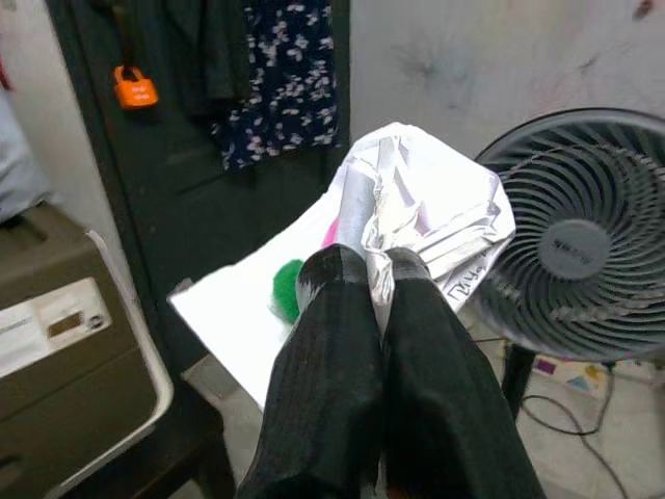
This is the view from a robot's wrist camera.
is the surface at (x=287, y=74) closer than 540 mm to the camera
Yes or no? no
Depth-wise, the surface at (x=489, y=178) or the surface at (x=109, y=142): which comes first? surface at (x=489, y=178)
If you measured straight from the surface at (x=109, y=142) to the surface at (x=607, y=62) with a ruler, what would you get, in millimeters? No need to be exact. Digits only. 1044
